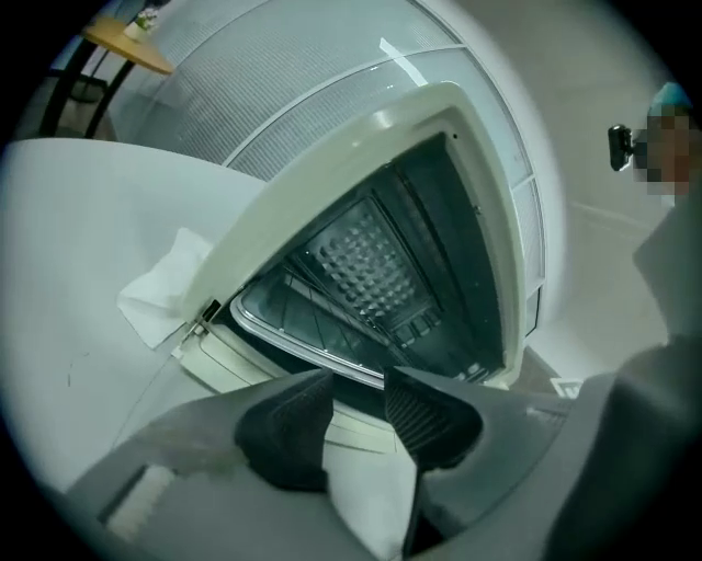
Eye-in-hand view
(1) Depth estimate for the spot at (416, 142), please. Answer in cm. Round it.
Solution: ~7cm
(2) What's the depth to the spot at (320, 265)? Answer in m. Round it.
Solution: ~0.34m
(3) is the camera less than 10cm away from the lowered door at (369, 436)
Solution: no
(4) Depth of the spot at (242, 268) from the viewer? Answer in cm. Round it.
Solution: ~9cm
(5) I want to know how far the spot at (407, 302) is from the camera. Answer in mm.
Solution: ~396mm
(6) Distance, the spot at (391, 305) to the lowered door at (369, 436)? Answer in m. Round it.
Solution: ~0.28m
